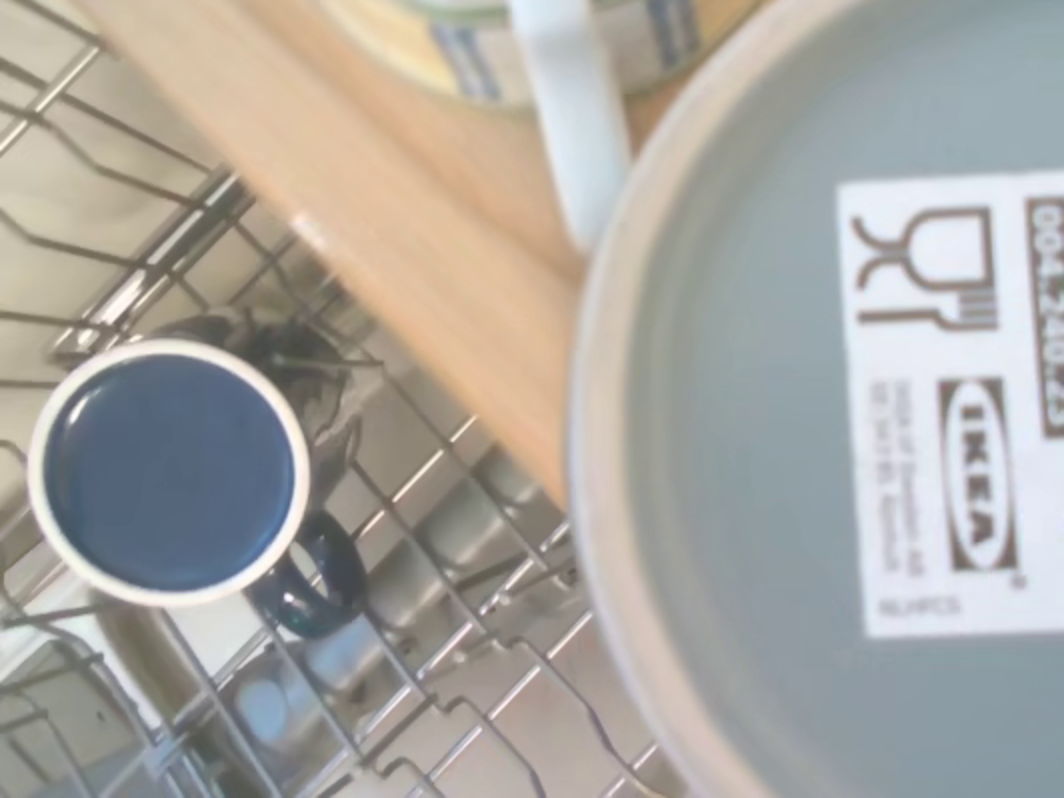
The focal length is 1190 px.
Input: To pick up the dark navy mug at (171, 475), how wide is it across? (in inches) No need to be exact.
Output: ~3 in
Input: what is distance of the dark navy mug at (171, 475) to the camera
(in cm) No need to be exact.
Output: ~38 cm
